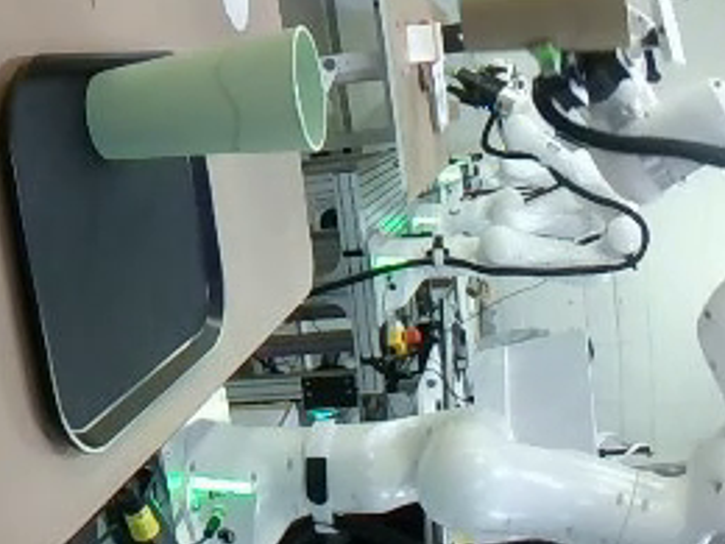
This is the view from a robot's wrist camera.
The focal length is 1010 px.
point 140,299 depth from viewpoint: 761 millimeters.
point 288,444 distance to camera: 1184 millimeters.
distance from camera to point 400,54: 2494 millimeters.
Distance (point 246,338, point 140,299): 271 millimeters.
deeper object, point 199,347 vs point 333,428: Point 333,428.
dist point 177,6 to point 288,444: 541 millimeters.
